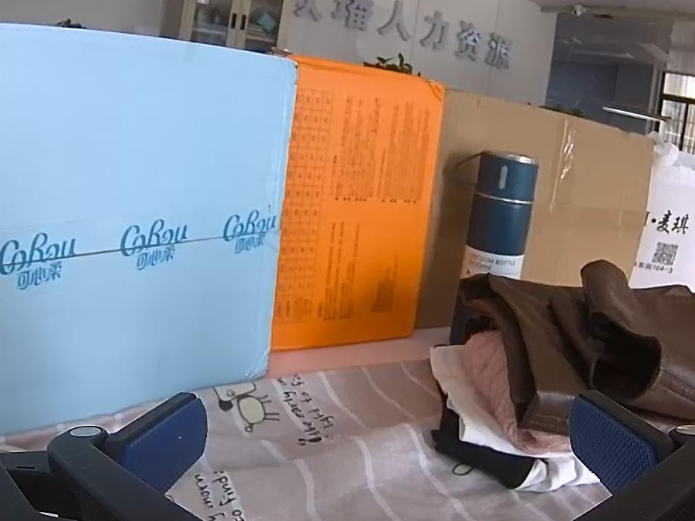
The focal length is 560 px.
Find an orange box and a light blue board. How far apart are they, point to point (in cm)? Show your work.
Orange box: at (357, 211), depth ≈ 55.4 cm
Light blue board: at (28, 226), depth ≈ 28.0 cm
Gap in the image plane ≈ 18.3 cm
Depth gap = 55.4 - 28.0 = 27.4 cm
Total distance = √(gap in the image plane² + depth gap²) = √(18.3² + 27.4²) = 32.9 cm
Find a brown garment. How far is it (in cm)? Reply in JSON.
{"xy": [635, 345], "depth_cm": 35.3}
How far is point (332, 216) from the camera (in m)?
0.541
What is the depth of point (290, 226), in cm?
51.9
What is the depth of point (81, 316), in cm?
32.2
